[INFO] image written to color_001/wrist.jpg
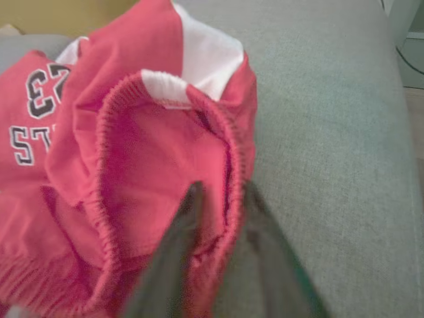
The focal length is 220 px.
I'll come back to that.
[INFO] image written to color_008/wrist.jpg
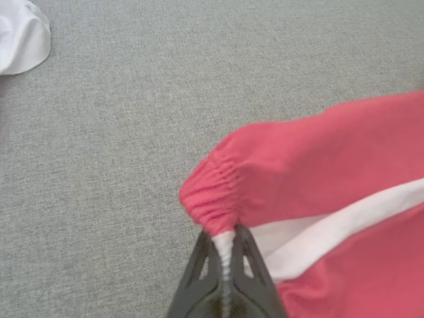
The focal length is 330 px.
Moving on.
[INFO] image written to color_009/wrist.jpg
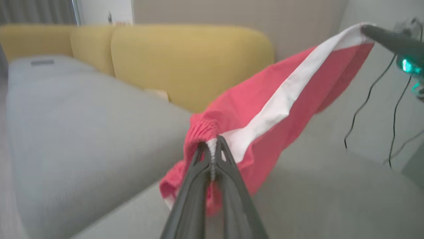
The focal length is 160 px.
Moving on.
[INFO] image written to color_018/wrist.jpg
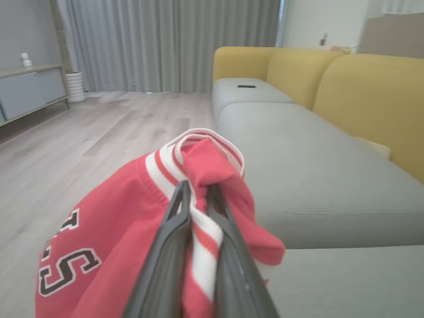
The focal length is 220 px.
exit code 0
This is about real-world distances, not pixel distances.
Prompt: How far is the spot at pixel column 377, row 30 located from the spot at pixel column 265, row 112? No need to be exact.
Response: ~96cm

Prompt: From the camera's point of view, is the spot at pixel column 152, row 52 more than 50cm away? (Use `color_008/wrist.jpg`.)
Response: no

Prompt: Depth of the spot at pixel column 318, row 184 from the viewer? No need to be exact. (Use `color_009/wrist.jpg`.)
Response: ~32cm

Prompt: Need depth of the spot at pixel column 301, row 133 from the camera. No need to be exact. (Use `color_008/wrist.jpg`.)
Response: ~12cm

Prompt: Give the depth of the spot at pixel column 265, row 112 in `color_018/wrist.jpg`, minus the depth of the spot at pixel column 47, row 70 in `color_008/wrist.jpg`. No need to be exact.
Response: 98cm

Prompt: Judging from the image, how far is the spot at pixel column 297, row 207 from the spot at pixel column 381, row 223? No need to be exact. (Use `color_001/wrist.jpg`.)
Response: ~6cm

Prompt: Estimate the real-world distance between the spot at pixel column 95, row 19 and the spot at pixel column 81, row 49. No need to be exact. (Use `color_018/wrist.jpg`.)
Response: ~50cm

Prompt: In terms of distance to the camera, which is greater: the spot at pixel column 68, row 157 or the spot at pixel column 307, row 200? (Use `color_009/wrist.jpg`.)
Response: the spot at pixel column 68, row 157

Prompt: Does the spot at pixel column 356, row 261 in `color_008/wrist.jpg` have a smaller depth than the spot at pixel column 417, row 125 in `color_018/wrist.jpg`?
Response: yes

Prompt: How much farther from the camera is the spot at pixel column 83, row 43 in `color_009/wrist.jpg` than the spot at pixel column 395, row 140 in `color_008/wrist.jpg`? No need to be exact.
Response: 134cm

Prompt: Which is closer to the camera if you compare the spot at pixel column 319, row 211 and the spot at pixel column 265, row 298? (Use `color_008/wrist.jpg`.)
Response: the spot at pixel column 265, row 298

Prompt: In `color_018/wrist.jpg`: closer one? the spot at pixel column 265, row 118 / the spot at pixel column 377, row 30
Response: the spot at pixel column 265, row 118

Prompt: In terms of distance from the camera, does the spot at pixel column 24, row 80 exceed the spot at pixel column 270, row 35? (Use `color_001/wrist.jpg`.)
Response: no

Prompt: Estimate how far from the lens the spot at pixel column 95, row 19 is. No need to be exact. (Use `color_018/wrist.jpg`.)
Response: ~312cm

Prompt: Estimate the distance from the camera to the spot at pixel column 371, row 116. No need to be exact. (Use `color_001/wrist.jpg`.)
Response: ~19cm

